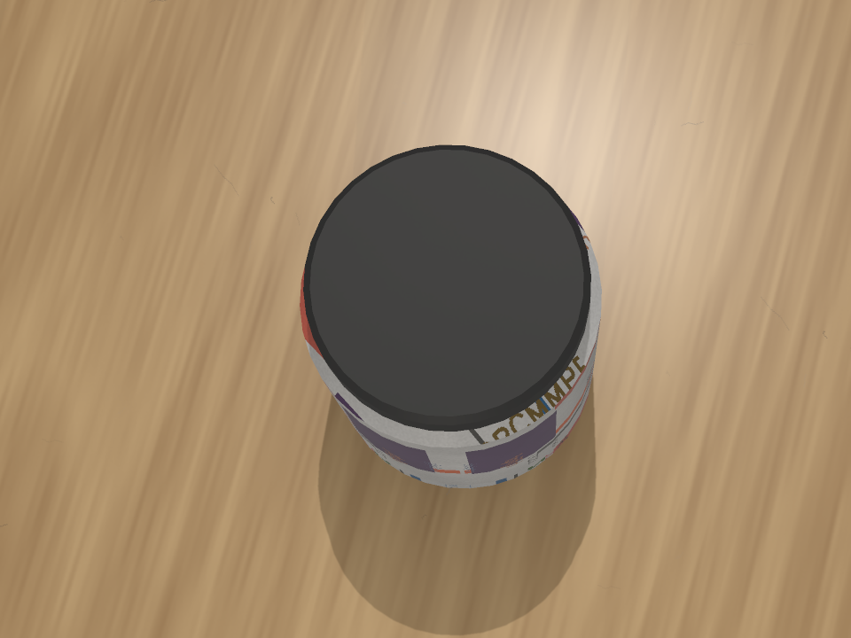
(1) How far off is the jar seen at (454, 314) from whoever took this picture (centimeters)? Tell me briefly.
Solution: 47.7 centimetres or so.
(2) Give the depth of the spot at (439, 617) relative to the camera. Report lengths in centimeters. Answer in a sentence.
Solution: It's about 57.6 centimetres away.
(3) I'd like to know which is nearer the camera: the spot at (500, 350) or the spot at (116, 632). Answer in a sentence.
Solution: The spot at (500, 350) is in front.
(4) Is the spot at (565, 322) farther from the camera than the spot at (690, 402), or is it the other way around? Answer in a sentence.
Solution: I think the spot at (690, 402).
